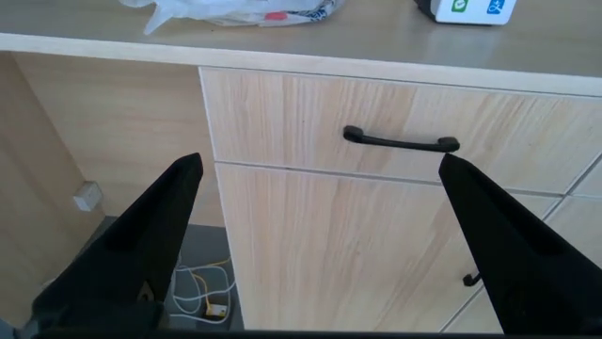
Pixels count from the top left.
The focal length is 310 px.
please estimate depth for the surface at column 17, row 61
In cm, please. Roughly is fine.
Around 88 cm.

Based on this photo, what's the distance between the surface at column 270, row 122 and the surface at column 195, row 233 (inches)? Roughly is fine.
roughly 40 in

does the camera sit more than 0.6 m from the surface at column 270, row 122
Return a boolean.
false

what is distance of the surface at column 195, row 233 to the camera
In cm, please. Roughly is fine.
126 cm from the camera.

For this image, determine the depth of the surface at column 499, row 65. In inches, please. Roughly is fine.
About 12 in from the camera.

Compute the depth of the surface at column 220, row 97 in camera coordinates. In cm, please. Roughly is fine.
About 35 cm.

